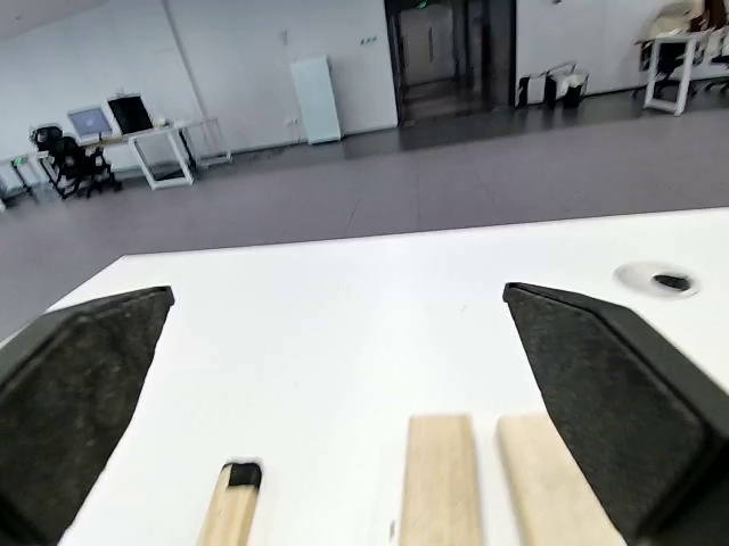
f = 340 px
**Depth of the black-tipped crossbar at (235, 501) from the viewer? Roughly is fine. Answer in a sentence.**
In this image, the depth of the black-tipped crossbar at (235, 501) is roughly 22cm.

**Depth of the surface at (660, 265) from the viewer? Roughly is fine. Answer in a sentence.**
In this image, the depth of the surface at (660, 265) is roughly 36cm.

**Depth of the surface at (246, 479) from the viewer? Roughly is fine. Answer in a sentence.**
In this image, the depth of the surface at (246, 479) is roughly 23cm.

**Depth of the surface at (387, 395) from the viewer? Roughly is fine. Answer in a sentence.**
In this image, the depth of the surface at (387, 395) is roughly 28cm.

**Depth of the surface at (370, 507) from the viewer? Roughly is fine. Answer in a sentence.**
In this image, the depth of the surface at (370, 507) is roughly 20cm.

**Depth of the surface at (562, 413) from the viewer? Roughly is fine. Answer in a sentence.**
In this image, the depth of the surface at (562, 413) is roughly 7cm.

